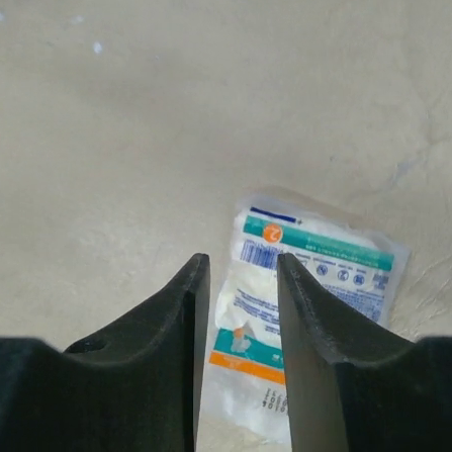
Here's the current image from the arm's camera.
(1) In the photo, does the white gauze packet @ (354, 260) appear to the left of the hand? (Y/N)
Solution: N
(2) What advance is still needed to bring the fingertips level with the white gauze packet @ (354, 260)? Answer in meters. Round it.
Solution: approx. 0.05 m
